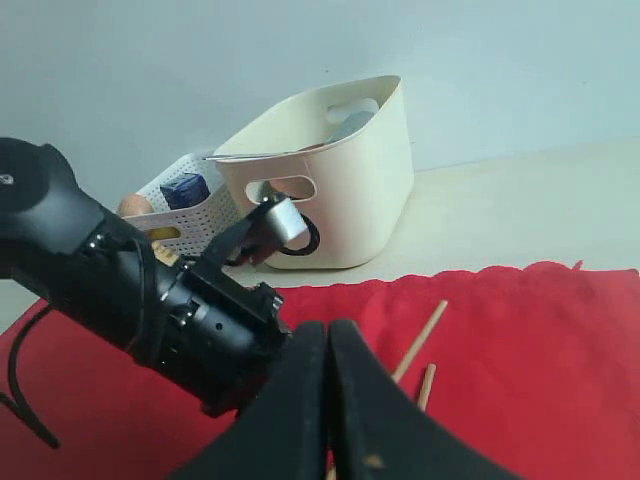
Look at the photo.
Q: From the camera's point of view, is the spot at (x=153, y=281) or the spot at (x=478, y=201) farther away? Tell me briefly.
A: That's the spot at (x=478, y=201).
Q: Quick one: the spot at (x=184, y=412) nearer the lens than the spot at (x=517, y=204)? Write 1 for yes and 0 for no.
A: 1
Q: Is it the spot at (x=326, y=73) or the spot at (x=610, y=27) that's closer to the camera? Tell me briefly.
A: The spot at (x=610, y=27) is closest.
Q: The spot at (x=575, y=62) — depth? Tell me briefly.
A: 22.7 inches.
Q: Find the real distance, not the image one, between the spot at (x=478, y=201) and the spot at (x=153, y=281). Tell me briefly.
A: Around 16.9 inches, point to point.
